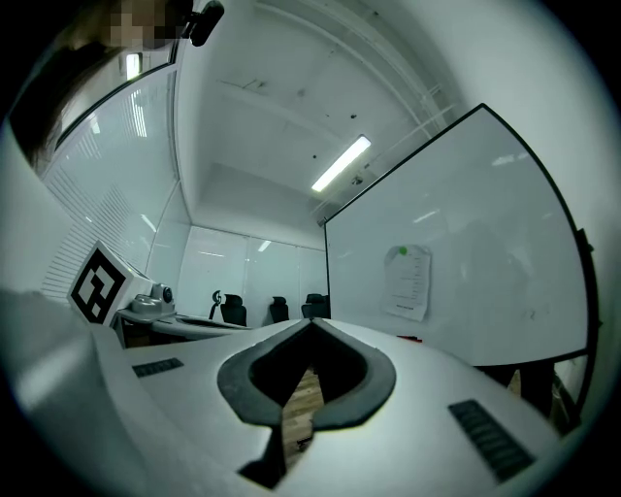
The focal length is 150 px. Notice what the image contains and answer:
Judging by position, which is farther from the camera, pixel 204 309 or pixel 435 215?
pixel 204 309

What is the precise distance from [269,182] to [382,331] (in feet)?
12.133

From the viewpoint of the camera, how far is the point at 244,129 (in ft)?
6.481

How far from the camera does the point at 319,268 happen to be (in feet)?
11.691

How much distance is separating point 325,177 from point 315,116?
3.320ft

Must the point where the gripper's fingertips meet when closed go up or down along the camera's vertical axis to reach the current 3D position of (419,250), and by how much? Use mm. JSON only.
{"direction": "up", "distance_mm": 38}

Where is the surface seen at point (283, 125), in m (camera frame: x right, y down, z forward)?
(-0.457, -2.004, 1.990)

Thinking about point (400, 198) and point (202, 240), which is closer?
point (400, 198)

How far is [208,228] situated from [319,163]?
2.594 meters

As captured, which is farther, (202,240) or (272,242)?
(272,242)

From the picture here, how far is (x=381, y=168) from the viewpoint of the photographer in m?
2.653

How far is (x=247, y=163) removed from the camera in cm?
268.5

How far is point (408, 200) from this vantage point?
0.576 meters

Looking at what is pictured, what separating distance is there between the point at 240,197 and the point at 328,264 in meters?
2.810

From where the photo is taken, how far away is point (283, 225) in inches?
131.53

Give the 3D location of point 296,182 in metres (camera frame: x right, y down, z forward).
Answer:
(-0.360, -1.550, 3.304)

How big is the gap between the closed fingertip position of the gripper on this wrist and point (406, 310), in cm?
59.8

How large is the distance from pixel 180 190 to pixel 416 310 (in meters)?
2.631

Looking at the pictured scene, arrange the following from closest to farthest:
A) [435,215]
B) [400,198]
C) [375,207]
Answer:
[435,215] < [400,198] < [375,207]

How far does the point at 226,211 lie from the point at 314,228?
6.964ft

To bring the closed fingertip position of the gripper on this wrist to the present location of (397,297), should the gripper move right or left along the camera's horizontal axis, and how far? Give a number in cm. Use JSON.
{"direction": "right", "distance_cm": 37.5}

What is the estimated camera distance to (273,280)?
2.888 metres

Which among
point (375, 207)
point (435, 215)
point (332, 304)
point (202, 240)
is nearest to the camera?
point (435, 215)

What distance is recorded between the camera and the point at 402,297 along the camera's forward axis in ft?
1.768

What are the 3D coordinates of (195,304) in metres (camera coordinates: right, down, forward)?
(-1.976, 0.975, 2.022)

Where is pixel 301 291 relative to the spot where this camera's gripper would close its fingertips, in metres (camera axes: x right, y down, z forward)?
(-0.218, 0.923, 3.019)

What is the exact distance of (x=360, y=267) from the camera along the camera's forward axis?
2.571ft
